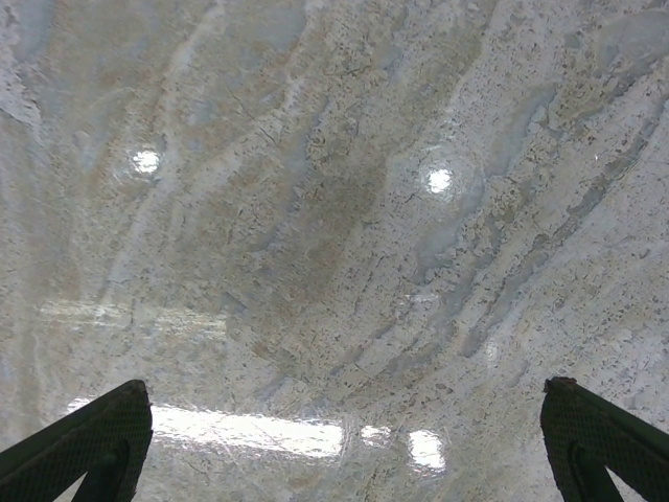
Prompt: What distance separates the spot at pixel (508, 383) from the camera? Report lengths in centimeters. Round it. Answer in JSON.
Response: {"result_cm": 13}

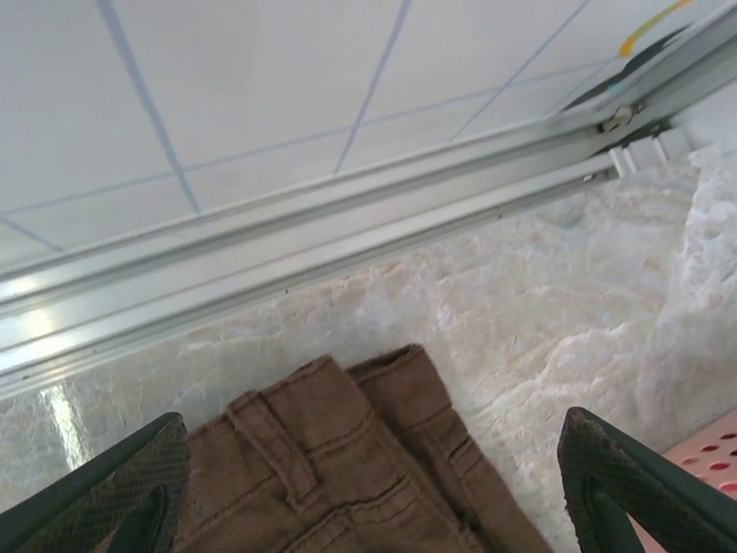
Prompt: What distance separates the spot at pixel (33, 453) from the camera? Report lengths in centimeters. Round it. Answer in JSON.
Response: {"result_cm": 18}

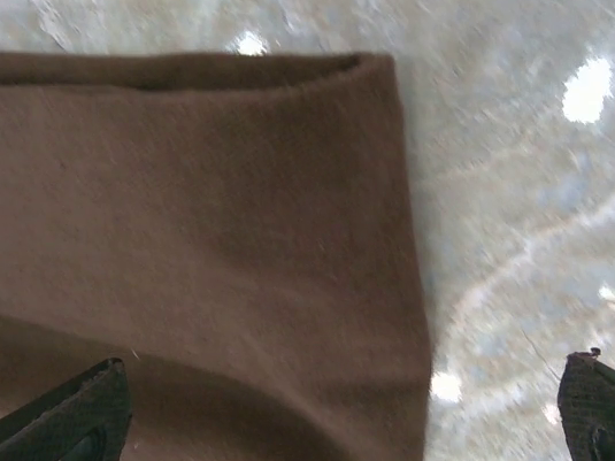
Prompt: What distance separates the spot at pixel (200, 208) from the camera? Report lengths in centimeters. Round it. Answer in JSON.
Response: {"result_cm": 14}

